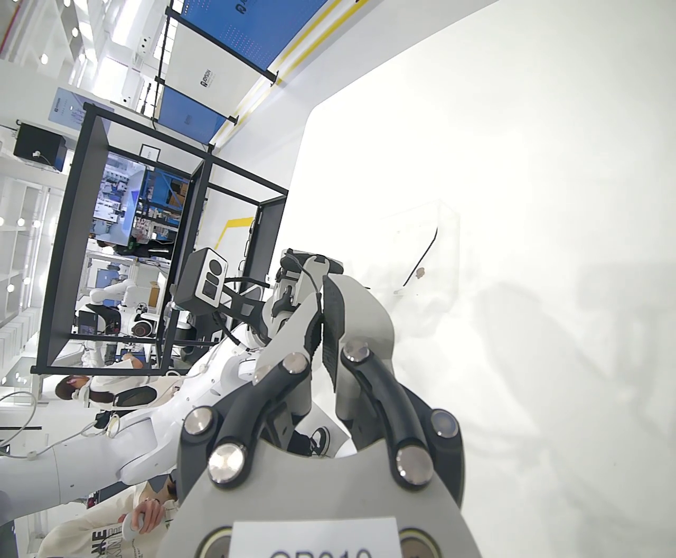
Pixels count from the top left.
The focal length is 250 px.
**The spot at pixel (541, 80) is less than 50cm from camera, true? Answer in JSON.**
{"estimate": true}

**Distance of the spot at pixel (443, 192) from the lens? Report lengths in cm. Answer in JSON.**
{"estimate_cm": 30.7}

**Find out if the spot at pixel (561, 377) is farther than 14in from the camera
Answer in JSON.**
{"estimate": false}

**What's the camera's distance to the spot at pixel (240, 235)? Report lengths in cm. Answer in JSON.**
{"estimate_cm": 276.9}

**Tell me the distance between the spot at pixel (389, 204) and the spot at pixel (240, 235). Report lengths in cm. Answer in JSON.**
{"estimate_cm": 263.8}

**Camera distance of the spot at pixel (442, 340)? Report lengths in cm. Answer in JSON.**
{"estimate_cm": 27.4}

